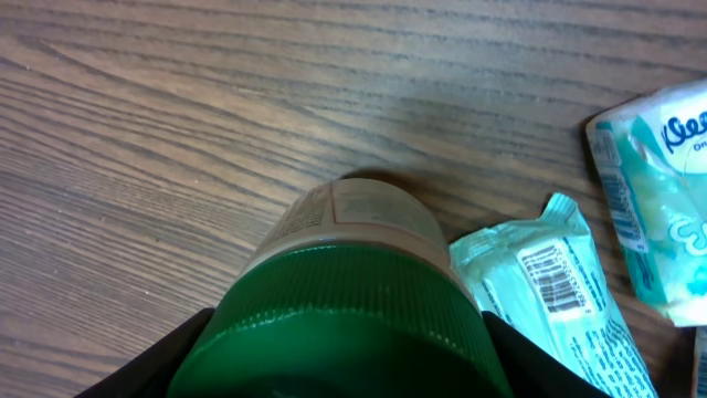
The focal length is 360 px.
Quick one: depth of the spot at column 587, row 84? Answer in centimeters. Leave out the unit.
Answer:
13.3
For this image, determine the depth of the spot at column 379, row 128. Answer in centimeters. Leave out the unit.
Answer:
15.2
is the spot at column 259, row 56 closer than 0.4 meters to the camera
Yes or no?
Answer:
Yes.
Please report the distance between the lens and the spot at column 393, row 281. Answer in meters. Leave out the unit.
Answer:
0.067
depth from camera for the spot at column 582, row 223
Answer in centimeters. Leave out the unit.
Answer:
13.9
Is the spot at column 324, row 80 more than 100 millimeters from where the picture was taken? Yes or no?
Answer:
Yes.
